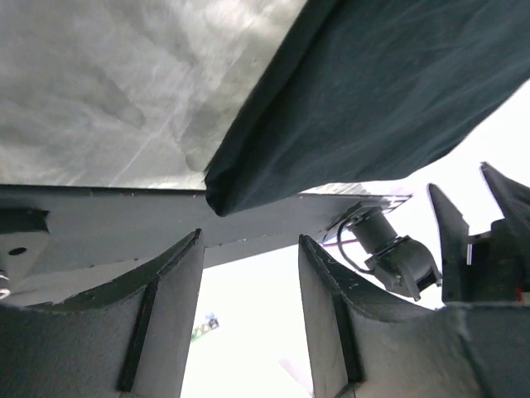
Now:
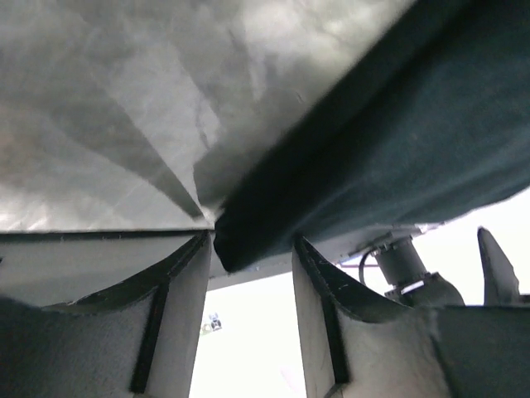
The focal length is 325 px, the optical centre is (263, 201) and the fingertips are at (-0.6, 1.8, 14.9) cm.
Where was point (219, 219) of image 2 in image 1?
[208, 177]
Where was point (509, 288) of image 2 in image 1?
[459, 231]
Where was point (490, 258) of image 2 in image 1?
[439, 208]
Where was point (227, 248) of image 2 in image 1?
[218, 199]
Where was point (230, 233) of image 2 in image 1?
[219, 186]
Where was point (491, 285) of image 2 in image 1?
[442, 230]
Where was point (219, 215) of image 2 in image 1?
[206, 173]
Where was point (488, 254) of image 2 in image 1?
[437, 205]
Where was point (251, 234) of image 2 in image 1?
[234, 184]
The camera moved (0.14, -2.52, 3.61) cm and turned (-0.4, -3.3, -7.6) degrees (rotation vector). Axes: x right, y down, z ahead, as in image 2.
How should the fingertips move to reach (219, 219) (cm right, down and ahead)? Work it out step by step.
Match in image 1: (208, 177)
Lens distortion: small
With the camera's turn undone = (208, 177) rotated by (0.4, 3.3, 7.6) degrees = (231, 169)
Shift in y = 169 - 219 = -50 px
Pixels from centre = 169 - 201 = -32 px
Depth = (focal length × move down - pixels from centre × move ahead) / shift = (325 × (-2.52) - (-32) × 3.61) / (-50) = (-819 - (-115.52)) / (-50) = -703.48 / (-50) = 14.1 cm
Right of the camera = (x - centre x) × depth / focal length = (219 - 263) × 14.1 / 325 = -1.9 cm
Down from the camera = (y - centre y) × depth / focal length = (219 - 201) × 14.1 / 325 = 0.8 cm
From the fingertips = (right, down, depth) - fingertips = (-1.9, 0.8, 14.1) - (-0.6, 1.8, 14.9) = (-1.3, -1.0, -0.8) cm
Between the fingers? maybe
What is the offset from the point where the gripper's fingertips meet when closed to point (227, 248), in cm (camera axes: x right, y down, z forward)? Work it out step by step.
Match in image 1: (218, 199)
Lens distortion: small
With the camera's turn undone = (218, 199) rotated by (0.4, 3.3, 7.6) degrees = (238, 192)
Shift in y = 192 - 248 = -56 px
Pixels from centre = 192 - 201 = -9 px
Depth = (focal length × move down - pixels from centre × move ahead) / shift = (325 × (-2.52) - (-9) × 3.61) / (-56) = (-819 - (-32.49)) / (-56) = -786.51 / (-56) = 14.0 cm
Right of the camera = (x - centre x) × depth / focal length = (227 - 263) × 14.0 / 325 = -1.6 cm
Down from the camera = (y - centre y) × depth / focal length = (248 - 201) × 14.0 / 325 = 2.0 cm
From the fingertips = (right, down, depth) - fingertips = (-1.6, 2.0, 14.0) - (-0.6, 1.8, 14.9) = (-1.0, 0.2, -0.9) cm
Between the fingers? yes
